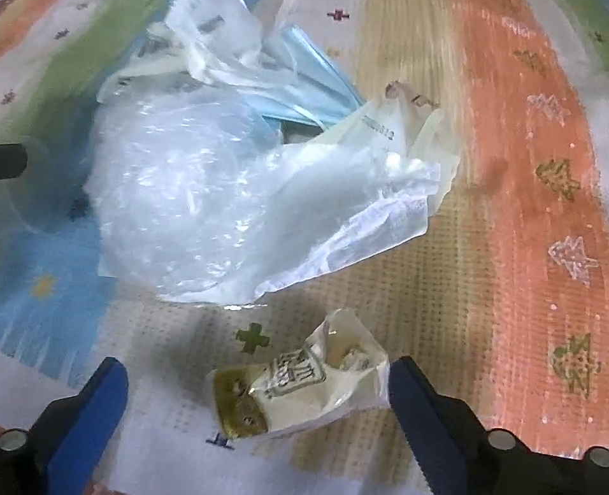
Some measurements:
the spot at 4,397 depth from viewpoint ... 17.6 centimeters
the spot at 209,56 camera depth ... 15.3 centimeters
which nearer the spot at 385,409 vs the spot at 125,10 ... The spot at 385,409
